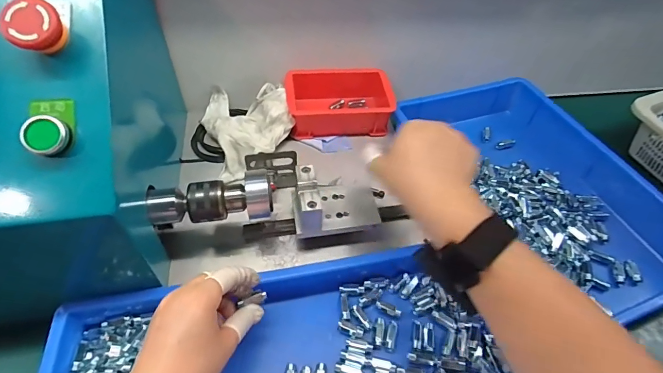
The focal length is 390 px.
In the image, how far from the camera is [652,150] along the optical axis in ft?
1.79

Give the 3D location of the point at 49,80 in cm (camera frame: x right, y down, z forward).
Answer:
(-21.5, -8.1, 29.4)

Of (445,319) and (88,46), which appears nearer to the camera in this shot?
(88,46)

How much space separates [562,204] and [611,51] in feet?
0.95

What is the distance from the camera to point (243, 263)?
0.42 m

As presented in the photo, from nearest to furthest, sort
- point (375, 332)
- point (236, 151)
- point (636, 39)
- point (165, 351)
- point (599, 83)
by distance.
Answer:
point (165, 351)
point (375, 332)
point (236, 151)
point (636, 39)
point (599, 83)

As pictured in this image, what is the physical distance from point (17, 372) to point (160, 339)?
195 mm

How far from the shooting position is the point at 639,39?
0.58 metres

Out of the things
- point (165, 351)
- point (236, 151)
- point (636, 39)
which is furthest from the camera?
point (636, 39)

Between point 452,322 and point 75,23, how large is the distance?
43.6 centimetres

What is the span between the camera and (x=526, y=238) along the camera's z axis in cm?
47.7

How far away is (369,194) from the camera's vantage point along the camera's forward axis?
450 millimetres

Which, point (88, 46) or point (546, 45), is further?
point (546, 45)

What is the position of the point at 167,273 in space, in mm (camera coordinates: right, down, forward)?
(-171, 90, 410)

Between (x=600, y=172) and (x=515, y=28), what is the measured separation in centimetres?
25.6

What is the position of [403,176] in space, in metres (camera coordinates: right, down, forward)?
(0.065, -0.010, 0.350)

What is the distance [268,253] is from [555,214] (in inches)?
14.54

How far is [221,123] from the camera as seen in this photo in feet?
1.76

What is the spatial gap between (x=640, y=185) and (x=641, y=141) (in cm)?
12.1

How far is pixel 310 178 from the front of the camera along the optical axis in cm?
41.1

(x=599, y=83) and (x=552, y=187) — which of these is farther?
(x=599, y=83)

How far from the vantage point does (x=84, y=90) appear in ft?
0.98

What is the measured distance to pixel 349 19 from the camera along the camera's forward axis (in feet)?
1.78
